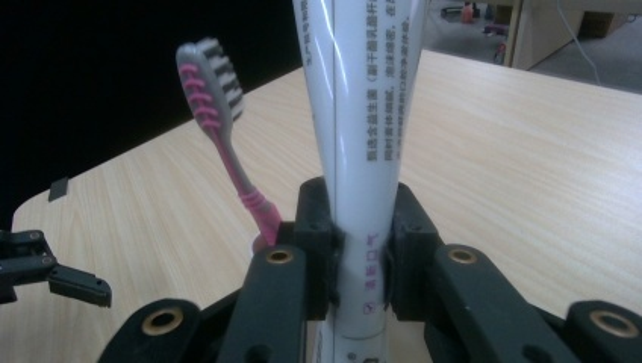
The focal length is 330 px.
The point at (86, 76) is 3.6 in above the table.
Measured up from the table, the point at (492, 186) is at 0.0 in.
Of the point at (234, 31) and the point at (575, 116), the point at (234, 31) is higher.
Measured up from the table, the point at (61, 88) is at 3.5 in.
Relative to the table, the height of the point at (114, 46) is 4.5 in.
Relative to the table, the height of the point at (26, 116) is 2.9 in.
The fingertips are 5.3 in off the table.
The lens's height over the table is 8.5 in.
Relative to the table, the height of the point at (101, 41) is 4.9 in.
